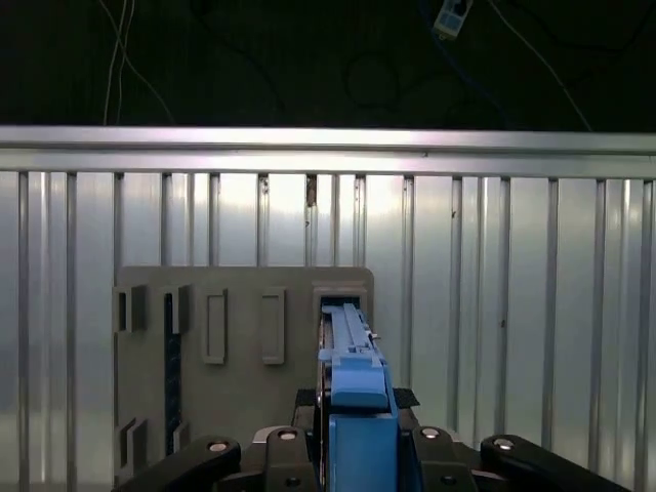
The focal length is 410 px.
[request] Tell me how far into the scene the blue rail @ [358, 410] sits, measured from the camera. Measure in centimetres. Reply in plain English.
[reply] The camera is separated from the blue rail @ [358, 410] by 12.3cm.
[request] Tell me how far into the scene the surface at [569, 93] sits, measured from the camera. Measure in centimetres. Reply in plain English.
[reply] The camera is separated from the surface at [569, 93] by 116.0cm.
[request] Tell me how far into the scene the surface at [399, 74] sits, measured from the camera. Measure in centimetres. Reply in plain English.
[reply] The camera is separated from the surface at [399, 74] by 116.3cm.
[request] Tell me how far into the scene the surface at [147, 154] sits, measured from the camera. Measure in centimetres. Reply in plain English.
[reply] The camera is separated from the surface at [147, 154] by 33.5cm.
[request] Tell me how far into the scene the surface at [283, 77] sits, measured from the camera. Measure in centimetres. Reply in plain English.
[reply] The camera is separated from the surface at [283, 77] by 117.1cm.
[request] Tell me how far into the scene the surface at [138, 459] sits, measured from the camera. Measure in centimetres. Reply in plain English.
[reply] The camera is separated from the surface at [138, 459] by 31.4cm.
